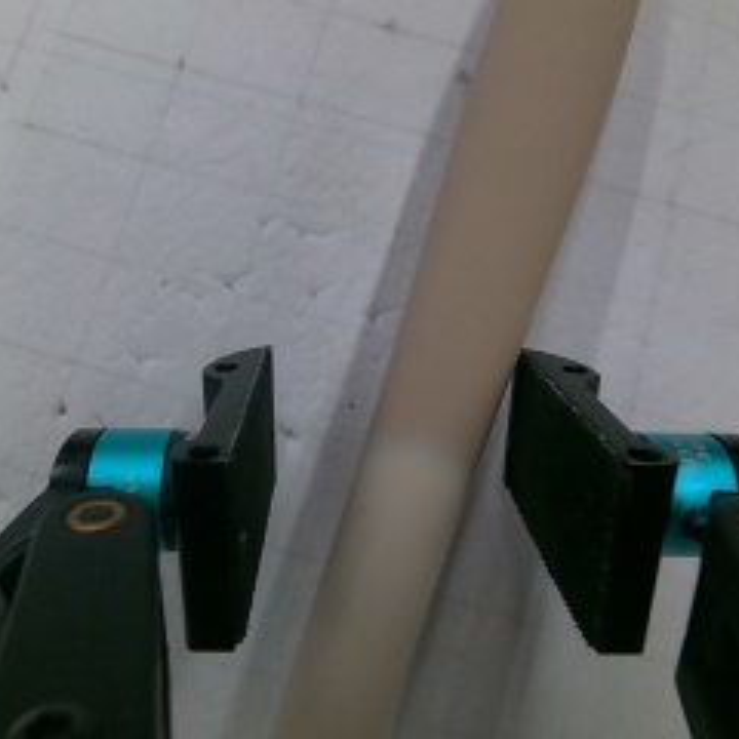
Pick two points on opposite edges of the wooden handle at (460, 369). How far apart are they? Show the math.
Real size ~ 1.5 cm
Opposite edges: (394, 348), (505, 384)
Apparent size = sqrt((505 - 394)**2 + (384 - 348)**2) = 117 px
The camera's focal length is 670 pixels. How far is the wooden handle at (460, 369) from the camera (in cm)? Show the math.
Distance = focal length * real size / apparent size = 670 * 1.5 / 117 = 8.6 cm
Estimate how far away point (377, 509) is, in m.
0.080
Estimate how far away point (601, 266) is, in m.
0.120
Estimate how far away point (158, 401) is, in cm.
11.5
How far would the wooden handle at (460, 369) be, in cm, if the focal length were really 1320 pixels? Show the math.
Distance = focal length * real size / apparent size = 1320 * 1.5 / 117 = 16.9 cm
